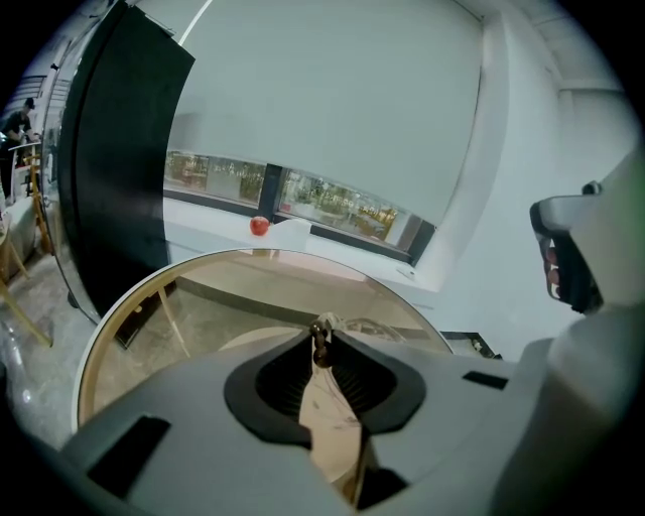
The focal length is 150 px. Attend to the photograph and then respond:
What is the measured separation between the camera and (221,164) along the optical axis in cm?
75.0

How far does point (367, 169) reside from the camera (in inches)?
23.36

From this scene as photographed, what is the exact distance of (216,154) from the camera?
1.737 feet

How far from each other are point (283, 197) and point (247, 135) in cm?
37.5

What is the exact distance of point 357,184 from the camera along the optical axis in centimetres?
61.9

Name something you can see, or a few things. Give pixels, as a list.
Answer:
- black panel (110, 162)
- thin brown spoon handle (320, 339)

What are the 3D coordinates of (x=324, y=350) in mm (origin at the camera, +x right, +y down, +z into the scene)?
(1, 56, 83)

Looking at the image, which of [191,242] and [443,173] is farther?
[443,173]

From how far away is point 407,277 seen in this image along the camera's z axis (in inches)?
27.63

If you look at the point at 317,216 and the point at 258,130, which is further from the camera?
the point at 317,216

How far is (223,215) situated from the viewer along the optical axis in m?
0.674

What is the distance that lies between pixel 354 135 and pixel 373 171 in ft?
0.576

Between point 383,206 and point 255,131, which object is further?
point 383,206

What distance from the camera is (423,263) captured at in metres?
0.819

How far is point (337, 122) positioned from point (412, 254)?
84.3 cm

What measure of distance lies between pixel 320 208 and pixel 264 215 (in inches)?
13.56

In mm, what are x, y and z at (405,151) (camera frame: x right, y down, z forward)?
(372, -477, 555)

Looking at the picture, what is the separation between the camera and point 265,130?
1.658ft
